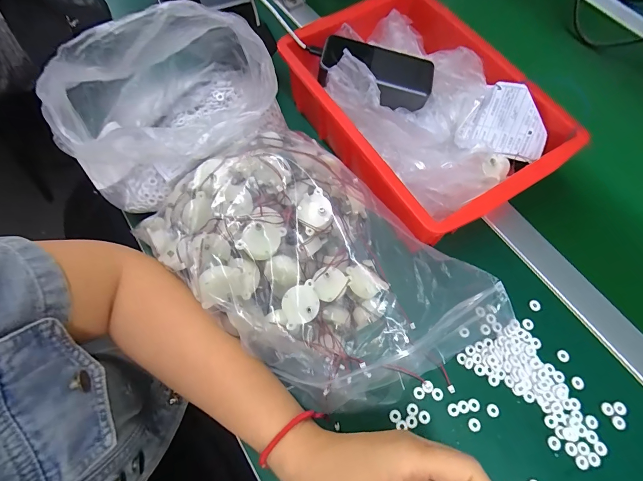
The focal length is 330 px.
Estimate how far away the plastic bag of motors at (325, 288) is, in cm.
31.2
